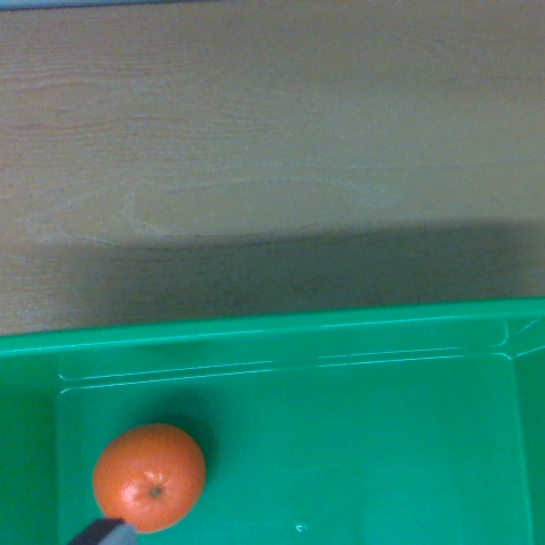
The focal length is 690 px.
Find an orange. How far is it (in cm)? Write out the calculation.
Pixel: (149, 477)
Opposite edges: (102, 452), (197, 499)
Apparent size = √((197 − 102)² + (499 − 452)²) = 106 px
Physical size ≈ 6.9 cm
Distance = focal length × physical size ÷ apparent size = 690 × 6.9 ÷ 106 = 44.9 cm
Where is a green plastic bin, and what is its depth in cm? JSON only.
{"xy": [451, 422], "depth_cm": 53.2}
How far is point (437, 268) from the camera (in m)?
0.55
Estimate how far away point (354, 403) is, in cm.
53.0
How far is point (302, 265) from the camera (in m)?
0.54
